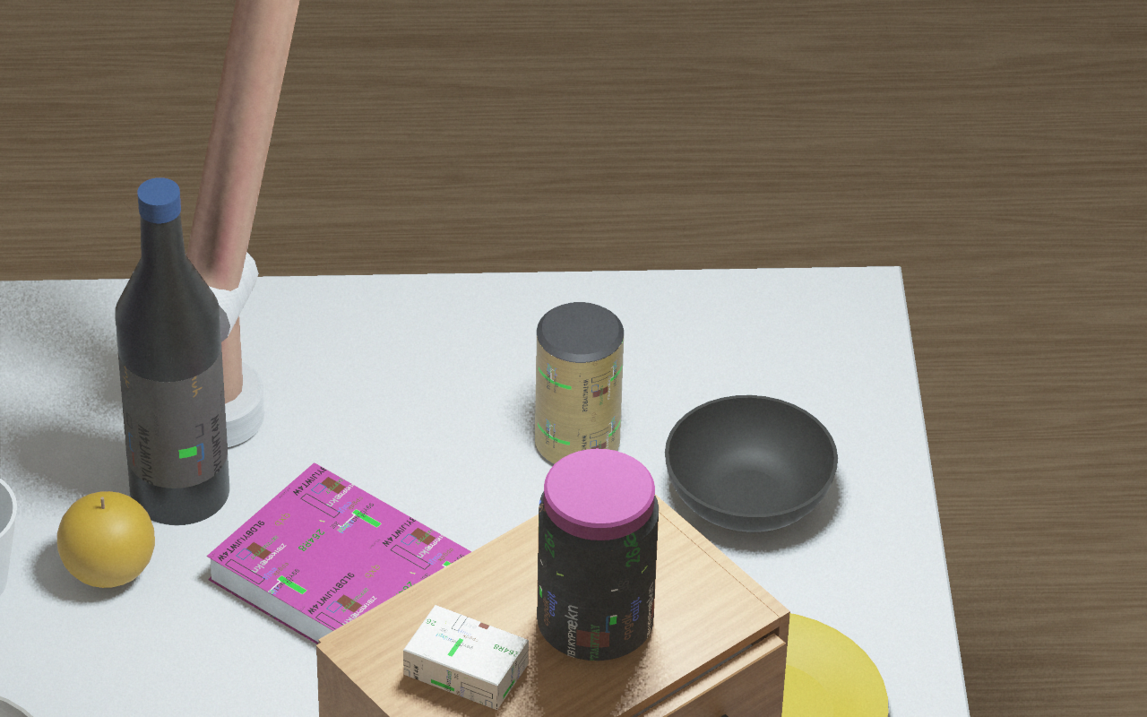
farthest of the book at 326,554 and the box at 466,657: the book
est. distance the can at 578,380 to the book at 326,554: 23 cm
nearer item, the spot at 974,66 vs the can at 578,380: the can at 578,380
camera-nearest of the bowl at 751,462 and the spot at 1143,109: the bowl at 751,462
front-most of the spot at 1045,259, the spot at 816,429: the spot at 816,429
